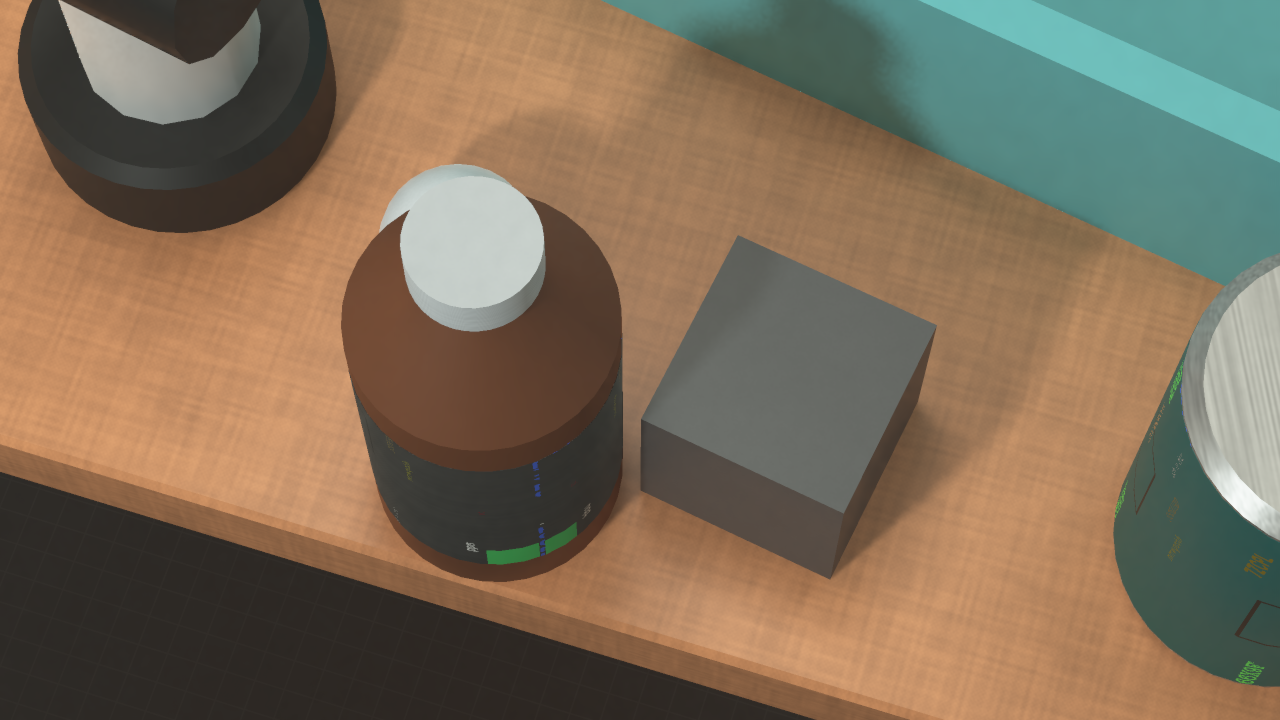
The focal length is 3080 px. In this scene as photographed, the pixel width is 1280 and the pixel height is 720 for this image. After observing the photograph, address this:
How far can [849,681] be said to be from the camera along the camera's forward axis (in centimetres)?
75.4

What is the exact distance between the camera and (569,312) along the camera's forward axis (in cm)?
66.6

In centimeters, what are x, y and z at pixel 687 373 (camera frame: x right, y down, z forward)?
(1.1, 0.3, 72.7)

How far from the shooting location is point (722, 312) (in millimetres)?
732

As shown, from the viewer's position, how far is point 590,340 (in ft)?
2.21

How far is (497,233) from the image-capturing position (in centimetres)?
64.3

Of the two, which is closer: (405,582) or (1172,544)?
(1172,544)

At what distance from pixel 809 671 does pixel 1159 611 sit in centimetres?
8.6

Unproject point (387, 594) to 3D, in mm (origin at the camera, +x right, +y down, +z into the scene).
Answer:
(-142, 132, 1740)

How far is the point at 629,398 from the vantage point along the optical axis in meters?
0.78

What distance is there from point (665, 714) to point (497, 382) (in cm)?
107.3

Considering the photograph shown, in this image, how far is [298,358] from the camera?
78.4 centimetres

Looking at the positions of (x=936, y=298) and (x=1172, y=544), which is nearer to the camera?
(x=1172, y=544)

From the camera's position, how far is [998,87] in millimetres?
756

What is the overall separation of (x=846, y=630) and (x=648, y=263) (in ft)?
0.36

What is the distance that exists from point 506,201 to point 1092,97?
167 mm
